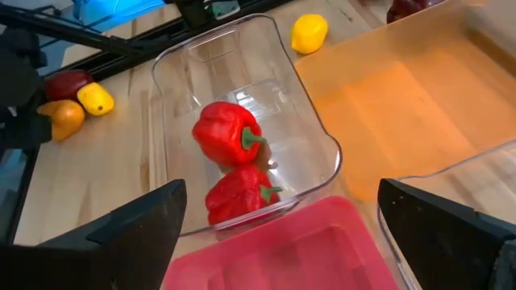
In this wrist-cam shot, should you move up or down to point straight at the yellow lemon at pixel (310, 25)?
(1) up (2) down
Answer:
1
Estimate the straight-line distance from the gripper tips to the smooth orange bin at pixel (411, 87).
(1) 31.6 centimetres (2) 48.6 centimetres (3) 13.3 centimetres (4) 20.5 centimetres
Answer:
1
What distance lies between the red pepper at pixel (226, 131) and the tips of the gripper?
(1) 108.7 centimetres (2) 35.2 centimetres (3) 61.9 centimetres (4) 20.0 centimetres
Answer:
4
The yellow lemon at pixel (310, 25): how far in front of the fingers, along the direction the hand points?
(1) 7.4 centimetres (2) 73.8 centimetres (3) 15.9 centimetres (4) 34.3 centimetres
Answer:
4
